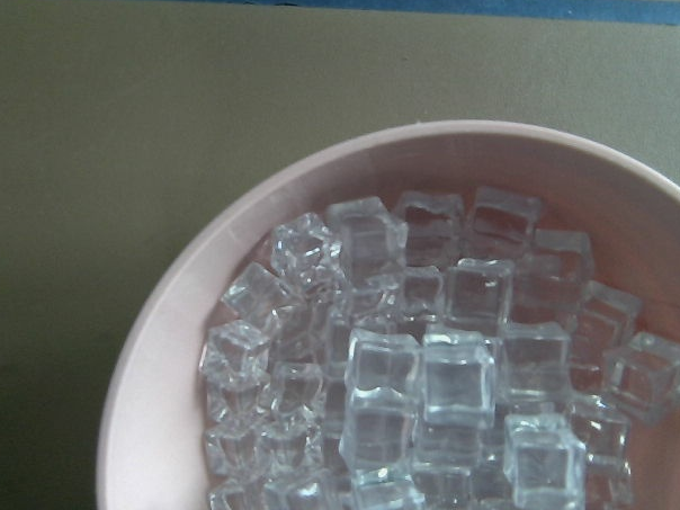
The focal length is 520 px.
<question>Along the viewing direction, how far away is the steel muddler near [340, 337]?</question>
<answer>not in the image</answer>
